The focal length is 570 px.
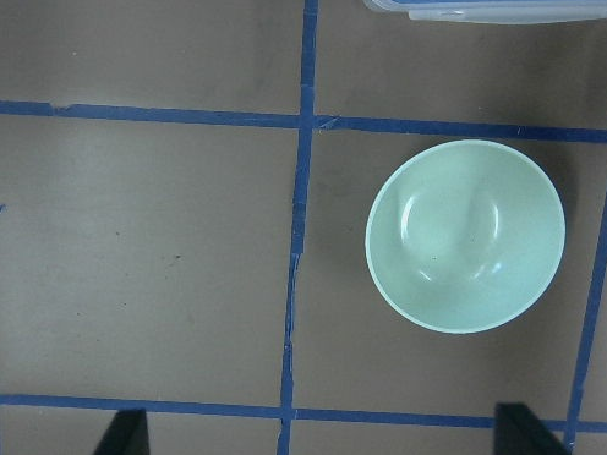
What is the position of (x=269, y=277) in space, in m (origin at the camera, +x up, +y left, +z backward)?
(-0.039, 0.027, -0.451)

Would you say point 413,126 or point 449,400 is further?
point 449,400

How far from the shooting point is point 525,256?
1.381ft

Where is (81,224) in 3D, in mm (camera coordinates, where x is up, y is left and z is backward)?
(2, 173, -436)

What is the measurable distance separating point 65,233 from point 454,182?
302mm

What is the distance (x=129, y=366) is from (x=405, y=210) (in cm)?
25.6

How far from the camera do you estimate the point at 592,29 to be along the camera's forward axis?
1.371 ft

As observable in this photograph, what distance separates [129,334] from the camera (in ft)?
1.502

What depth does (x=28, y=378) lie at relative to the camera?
1.521 feet

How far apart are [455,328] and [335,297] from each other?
9.6cm

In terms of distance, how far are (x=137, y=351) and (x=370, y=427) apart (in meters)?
0.203

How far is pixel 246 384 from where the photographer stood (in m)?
0.471

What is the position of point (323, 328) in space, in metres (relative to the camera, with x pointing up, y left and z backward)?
(-0.081, -0.016, -0.463)

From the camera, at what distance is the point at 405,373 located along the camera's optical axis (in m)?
0.474

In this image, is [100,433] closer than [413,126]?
No

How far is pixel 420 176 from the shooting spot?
427 millimetres

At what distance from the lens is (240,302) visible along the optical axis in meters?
0.455

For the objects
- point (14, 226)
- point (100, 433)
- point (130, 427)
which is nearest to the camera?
point (130, 427)

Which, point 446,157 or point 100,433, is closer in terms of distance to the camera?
point 446,157

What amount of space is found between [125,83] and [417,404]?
1.135ft

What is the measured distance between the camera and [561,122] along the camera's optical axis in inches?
17.04

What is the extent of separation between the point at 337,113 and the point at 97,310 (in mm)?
246

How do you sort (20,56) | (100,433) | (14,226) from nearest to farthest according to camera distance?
(20,56)
(14,226)
(100,433)
